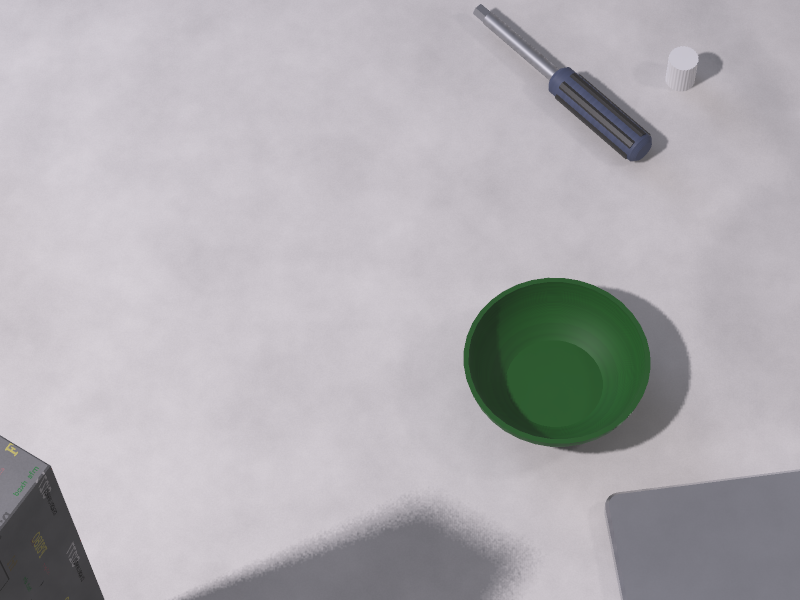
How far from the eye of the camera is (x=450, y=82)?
135.0 centimetres

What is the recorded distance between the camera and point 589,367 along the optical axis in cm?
124.2

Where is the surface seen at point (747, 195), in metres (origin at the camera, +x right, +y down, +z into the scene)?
(0.220, -0.066, 1.304)

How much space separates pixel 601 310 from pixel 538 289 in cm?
4.0

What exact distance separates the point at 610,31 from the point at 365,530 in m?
0.389

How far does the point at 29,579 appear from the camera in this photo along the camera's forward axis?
92.7 centimetres

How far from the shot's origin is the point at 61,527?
3.054 ft

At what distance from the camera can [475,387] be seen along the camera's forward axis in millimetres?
1210

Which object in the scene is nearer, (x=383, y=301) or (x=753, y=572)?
(x=753, y=572)

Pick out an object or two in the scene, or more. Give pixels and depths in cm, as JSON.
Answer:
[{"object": "cap", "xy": [681, 68], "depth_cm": 132.3}]

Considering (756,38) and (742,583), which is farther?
(756,38)

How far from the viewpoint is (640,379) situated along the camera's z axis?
121.1 cm

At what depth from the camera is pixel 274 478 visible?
1.215 meters

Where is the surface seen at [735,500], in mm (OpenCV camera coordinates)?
(194, 116, 1190)

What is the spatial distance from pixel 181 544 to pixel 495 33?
1.320 feet

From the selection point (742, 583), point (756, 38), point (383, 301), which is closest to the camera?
point (742, 583)

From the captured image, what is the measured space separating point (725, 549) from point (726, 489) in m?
0.037

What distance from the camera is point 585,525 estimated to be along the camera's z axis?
1197mm
